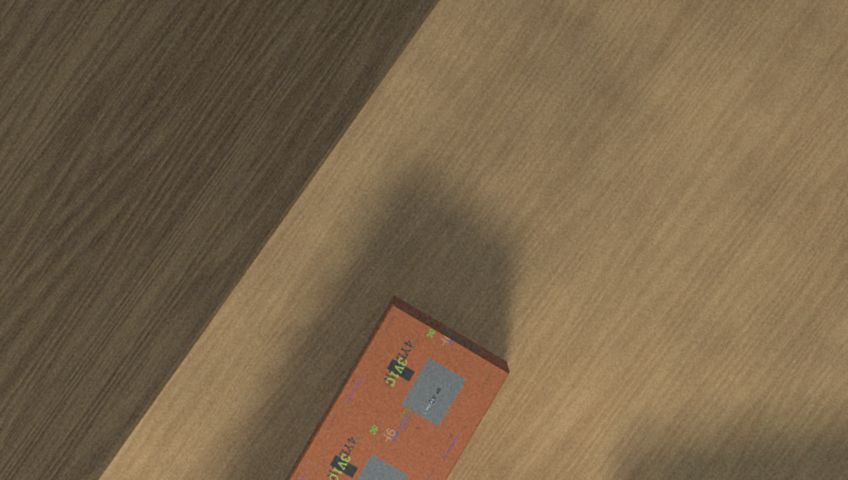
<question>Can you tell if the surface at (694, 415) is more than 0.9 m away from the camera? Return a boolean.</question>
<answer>True</answer>
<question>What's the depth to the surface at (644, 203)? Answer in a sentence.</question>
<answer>It's 1.73 m away.</answer>
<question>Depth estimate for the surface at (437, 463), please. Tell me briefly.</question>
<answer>About 1.67 m.</answer>
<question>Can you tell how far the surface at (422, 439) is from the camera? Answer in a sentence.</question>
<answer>Its depth is about 1.67 m.</answer>
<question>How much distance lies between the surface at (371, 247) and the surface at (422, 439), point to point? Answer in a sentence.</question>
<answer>It comes to 0.12 m.</answer>
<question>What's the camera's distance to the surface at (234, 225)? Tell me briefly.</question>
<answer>2.60 m from the camera.</answer>
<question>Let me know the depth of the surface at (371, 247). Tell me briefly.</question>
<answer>Maybe 1.74 m.</answer>
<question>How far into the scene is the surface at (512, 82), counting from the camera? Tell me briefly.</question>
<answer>About 1.73 m.</answer>
